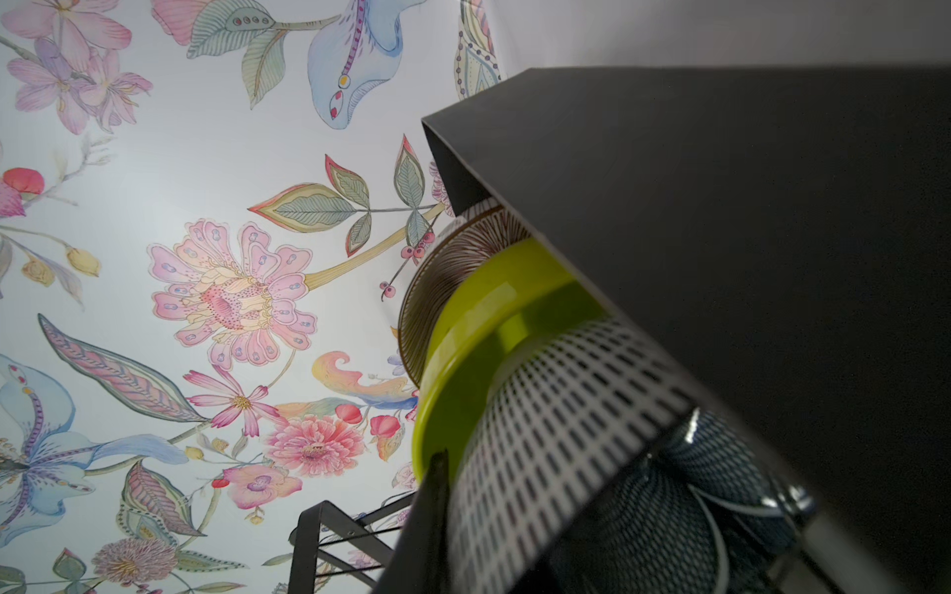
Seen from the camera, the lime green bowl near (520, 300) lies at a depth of 0.080 metres.
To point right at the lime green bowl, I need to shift 0.015 metres to the right and 0.048 metres up.
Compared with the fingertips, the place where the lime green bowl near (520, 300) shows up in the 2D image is higher.
